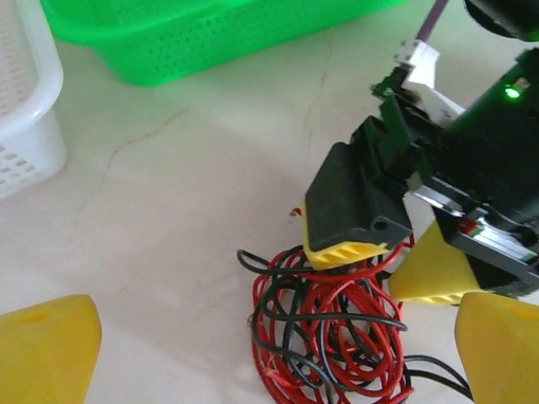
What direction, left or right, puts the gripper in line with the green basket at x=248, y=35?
From what I can see, left.
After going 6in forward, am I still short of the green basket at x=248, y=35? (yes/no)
yes
